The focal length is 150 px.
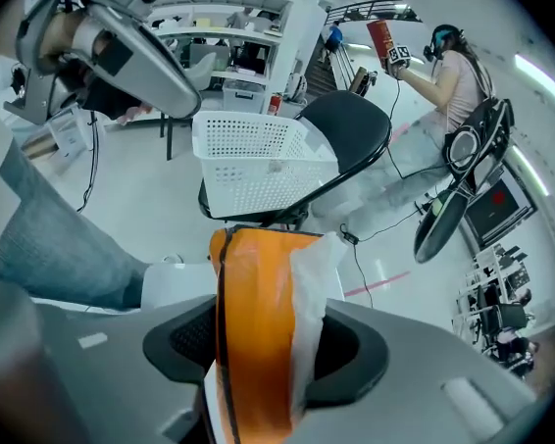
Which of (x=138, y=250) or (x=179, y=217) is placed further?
(x=179, y=217)

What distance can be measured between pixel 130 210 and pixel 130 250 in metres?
0.30

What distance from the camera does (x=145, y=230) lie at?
68.7 cm

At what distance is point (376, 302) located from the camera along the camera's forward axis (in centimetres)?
88.1

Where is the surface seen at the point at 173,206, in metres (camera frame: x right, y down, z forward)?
(-0.674, -0.103, 0.825)

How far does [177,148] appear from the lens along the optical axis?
44.12 inches

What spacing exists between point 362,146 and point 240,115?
0.36 metres

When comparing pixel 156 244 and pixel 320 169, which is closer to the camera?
pixel 320 169

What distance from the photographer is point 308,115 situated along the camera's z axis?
525 millimetres

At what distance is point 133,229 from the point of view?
0.66 meters

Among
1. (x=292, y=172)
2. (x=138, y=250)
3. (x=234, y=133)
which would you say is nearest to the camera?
(x=292, y=172)

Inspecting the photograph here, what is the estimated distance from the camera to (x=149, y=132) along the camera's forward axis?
1.15 meters

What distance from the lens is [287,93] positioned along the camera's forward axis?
179.2 centimetres

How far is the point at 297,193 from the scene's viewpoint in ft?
1.45

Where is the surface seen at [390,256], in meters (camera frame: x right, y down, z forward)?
(1.026, 0.305, 1.166)

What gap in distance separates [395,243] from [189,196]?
73.27 inches

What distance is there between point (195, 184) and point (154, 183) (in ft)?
1.05

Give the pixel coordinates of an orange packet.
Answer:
[249,360]
